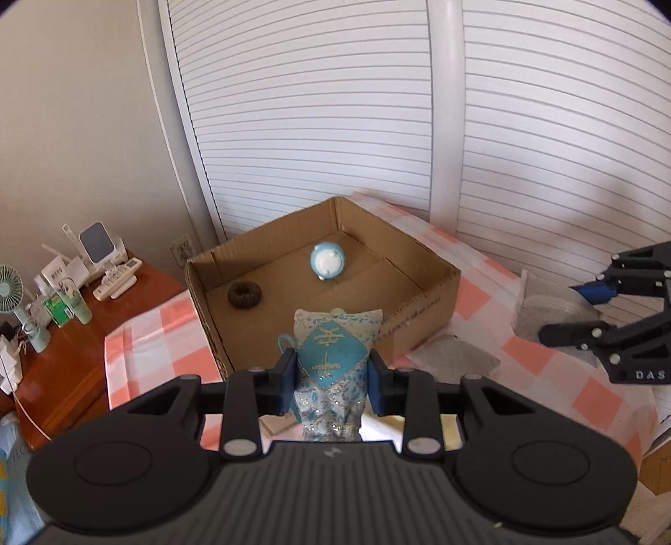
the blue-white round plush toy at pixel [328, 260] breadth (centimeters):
4.5
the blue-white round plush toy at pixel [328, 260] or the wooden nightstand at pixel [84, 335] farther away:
wooden nightstand
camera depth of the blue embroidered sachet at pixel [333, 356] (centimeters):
13.7
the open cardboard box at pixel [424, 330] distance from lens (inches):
12.8
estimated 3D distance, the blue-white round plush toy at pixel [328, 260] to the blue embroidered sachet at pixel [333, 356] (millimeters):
264
